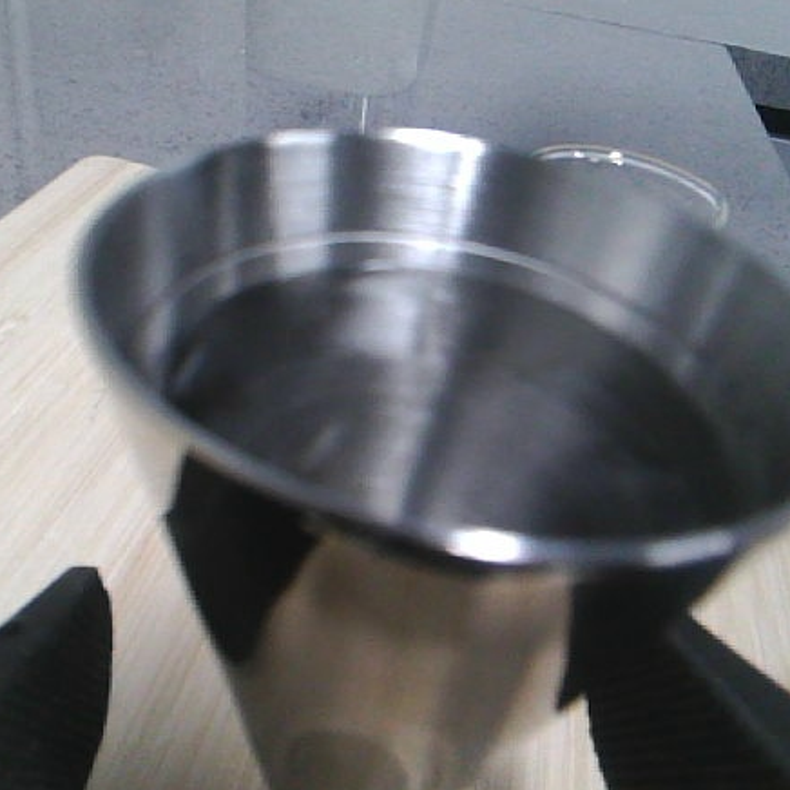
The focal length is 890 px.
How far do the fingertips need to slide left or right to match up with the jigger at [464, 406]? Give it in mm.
right by 14 mm
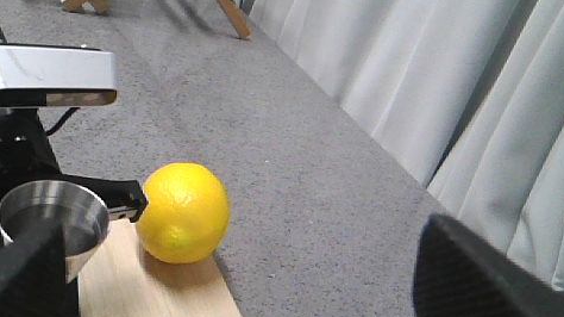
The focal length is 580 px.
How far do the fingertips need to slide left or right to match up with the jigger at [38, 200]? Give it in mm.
left by 96 mm
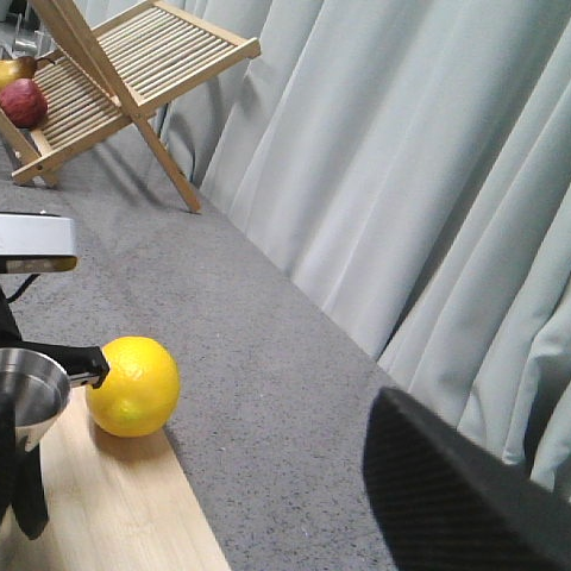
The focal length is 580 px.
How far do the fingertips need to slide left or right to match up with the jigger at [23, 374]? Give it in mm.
left by 80 mm
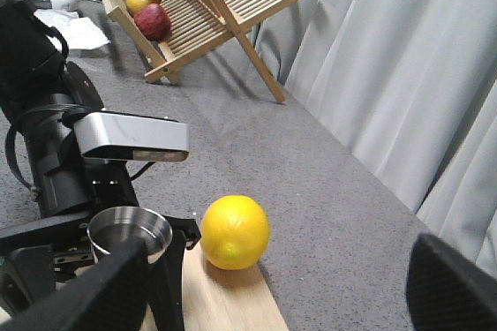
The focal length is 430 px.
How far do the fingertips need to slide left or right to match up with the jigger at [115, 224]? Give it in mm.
left by 110 mm
